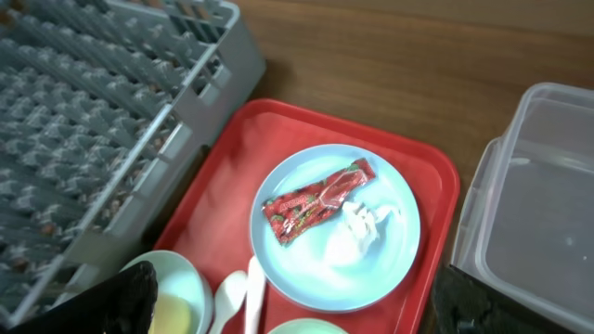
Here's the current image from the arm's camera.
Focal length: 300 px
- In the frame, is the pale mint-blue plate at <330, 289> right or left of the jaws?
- right
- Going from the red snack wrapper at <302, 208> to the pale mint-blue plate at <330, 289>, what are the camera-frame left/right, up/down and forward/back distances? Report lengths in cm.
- 2.9 cm to the right / 8.0 cm down / 3.6 cm back
